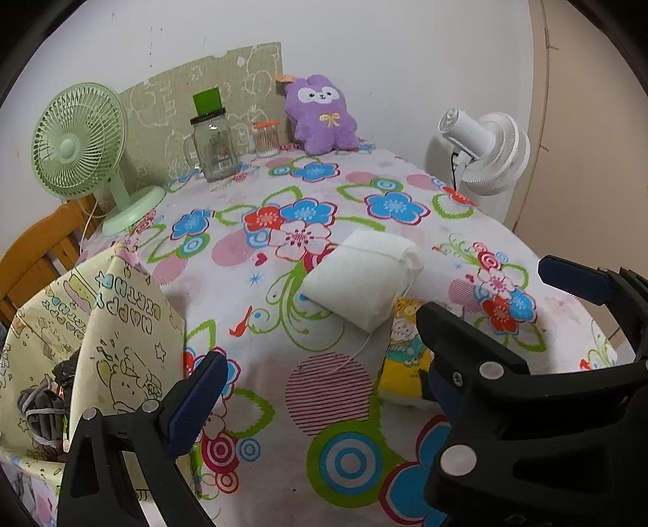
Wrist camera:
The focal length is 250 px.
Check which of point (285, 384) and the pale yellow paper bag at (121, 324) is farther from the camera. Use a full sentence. Comparing the pale yellow paper bag at (121, 324) and point (285, 384), the more distant object is point (285, 384).
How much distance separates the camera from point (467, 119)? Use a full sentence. Along the camera's viewing axis, point (467, 119) is 18.7in out.
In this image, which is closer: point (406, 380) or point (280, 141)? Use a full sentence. Of point (280, 141) and point (406, 380), the one nearer the lens is point (406, 380).
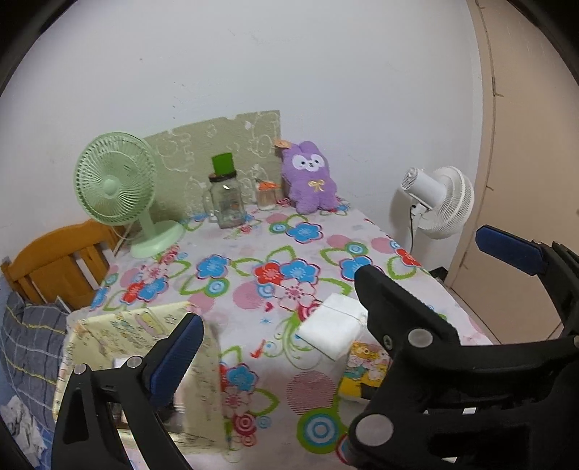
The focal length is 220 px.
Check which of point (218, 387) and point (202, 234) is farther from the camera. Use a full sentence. Comparing point (202, 234) and point (218, 387), the more distant object is point (202, 234).
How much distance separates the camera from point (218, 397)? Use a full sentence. Along the camera's viewing axis, point (218, 397) is 7.7in out.
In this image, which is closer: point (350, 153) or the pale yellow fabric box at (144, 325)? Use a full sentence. Of the pale yellow fabric box at (144, 325) and point (350, 153), the one nearer the lens is the pale yellow fabric box at (144, 325).
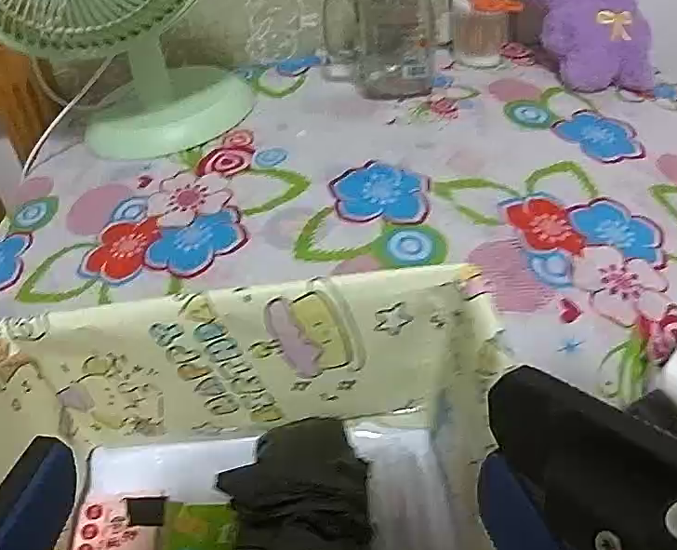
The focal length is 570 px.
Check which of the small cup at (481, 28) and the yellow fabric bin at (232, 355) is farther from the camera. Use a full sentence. Comparing the yellow fabric bin at (232, 355) and the small cup at (481, 28), the more distant object is the small cup.
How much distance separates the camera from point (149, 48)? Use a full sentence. Along the camera's viewing axis, point (149, 48) is 18.9in out.
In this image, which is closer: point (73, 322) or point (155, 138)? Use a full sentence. Of point (155, 138) and point (73, 322), the one nearer the lens is point (73, 322).
